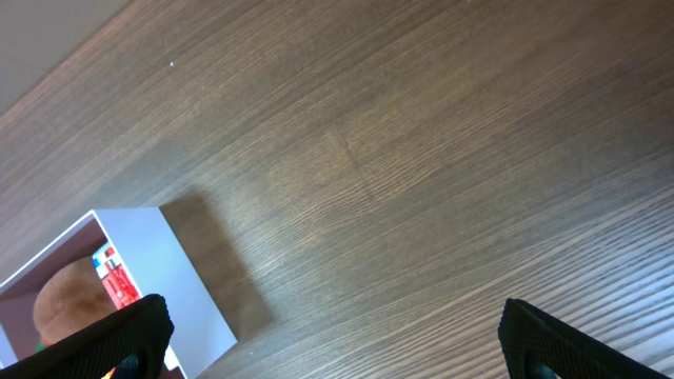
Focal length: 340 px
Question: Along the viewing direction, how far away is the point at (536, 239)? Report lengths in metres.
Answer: 0.330 m

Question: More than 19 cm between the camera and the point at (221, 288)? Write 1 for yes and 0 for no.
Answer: 1

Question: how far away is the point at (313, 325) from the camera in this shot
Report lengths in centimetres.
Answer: 37.3 cm

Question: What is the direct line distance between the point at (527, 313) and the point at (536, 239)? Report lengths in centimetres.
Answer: 29.0 cm

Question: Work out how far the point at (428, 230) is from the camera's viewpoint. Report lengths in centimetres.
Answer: 35.1 cm

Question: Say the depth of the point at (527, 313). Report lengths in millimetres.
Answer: 82 mm

